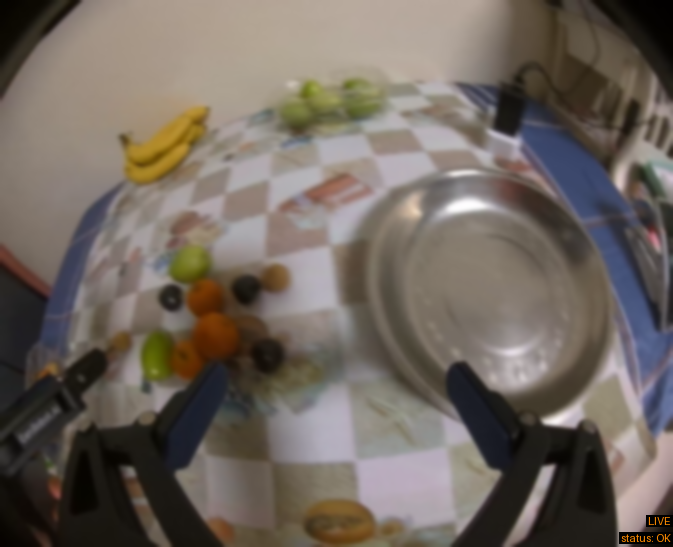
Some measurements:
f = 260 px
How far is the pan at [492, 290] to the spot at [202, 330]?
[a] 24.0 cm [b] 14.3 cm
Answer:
[a]
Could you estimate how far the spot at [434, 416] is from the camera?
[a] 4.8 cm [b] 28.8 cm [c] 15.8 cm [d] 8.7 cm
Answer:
[c]
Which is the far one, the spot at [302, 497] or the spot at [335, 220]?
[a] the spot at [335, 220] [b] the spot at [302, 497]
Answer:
[a]
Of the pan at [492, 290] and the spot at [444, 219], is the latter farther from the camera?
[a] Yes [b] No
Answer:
[a]
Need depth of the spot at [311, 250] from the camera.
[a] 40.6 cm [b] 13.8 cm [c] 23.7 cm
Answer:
[c]
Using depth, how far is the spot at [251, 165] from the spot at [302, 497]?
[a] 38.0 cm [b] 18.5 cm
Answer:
[a]
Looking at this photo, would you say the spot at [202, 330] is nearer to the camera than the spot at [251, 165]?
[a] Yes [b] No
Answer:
[a]
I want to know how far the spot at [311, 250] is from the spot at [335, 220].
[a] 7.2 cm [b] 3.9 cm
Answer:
[b]
